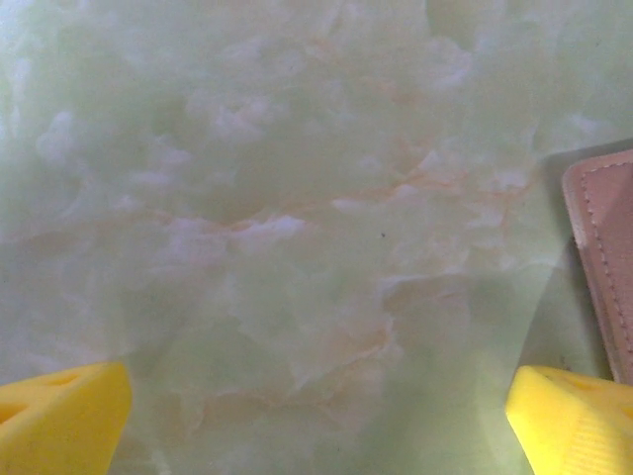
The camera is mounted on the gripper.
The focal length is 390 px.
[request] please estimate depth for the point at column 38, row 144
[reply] About 10.5 cm
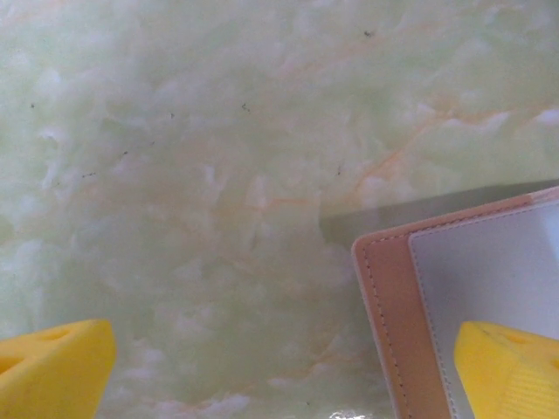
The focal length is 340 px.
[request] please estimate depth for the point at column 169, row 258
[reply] About 12.8 cm
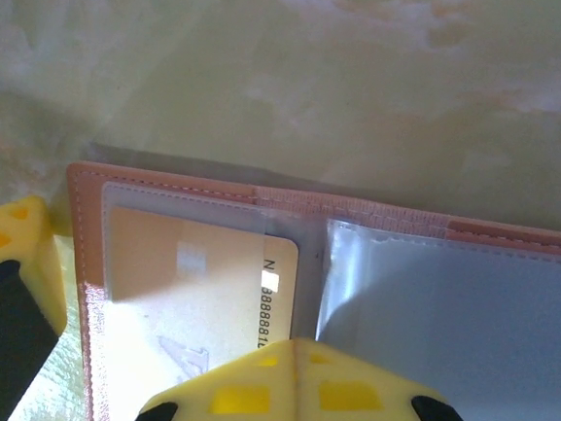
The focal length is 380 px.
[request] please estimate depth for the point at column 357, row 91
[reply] About 8.3 cm
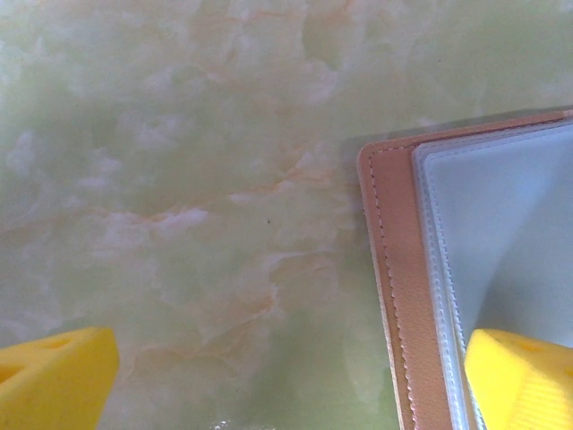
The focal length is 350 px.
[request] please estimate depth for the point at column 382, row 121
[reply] About 11.1 cm
